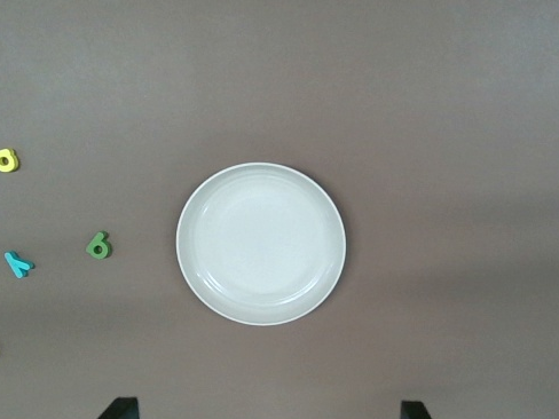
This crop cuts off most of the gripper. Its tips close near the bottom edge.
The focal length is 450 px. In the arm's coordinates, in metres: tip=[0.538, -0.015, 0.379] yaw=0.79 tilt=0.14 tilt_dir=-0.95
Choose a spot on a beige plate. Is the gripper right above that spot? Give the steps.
Beige plate: at (260, 242)
Spot straight below the gripper: (297, 220)
Error right in the image ≈ -0.045 m
Error up in the image ≈ -0.027 m
Image right, in the arm's axes = (cos(yaw), sin(yaw)) = (cos(0.79), sin(0.79)) = (0.704, 0.710)
Image up, in the arm's axes = (-sin(yaw), cos(yaw)) = (-0.710, 0.704)
Move = error right · image right + error up · image up = -0.045 · (0.704, 0.710) + (-0.027) · (-0.710, 0.704) = (-0.013, -0.051) m
Target = tip + move = (0.538, -0.015) + (-0.013, -0.051) = (0.525, -0.066) m
Length of the move = √((-0.013)² + (-0.051)²) = 0.053 m
Lined up (within 0.02 m)? 0.053 ≥ 0.02, so no
